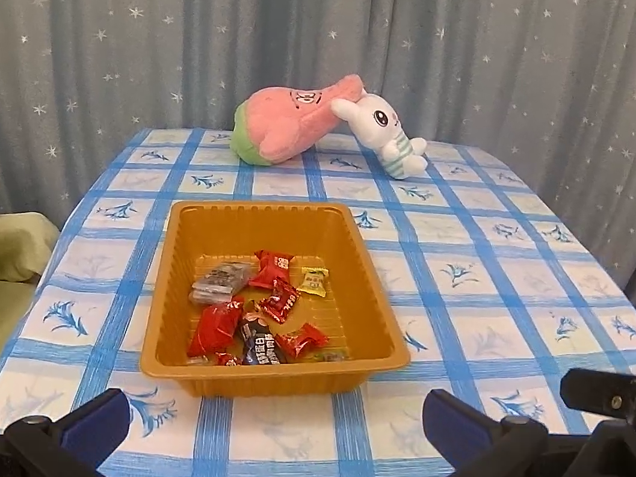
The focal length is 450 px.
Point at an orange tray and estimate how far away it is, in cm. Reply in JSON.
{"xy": [181, 240], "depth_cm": 49.9}
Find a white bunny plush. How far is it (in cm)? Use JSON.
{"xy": [385, 135], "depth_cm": 71.1}
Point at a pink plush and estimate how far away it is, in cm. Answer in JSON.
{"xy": [289, 126], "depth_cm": 71.0}
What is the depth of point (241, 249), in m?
0.559
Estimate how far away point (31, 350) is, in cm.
41.2
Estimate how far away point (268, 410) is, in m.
0.385
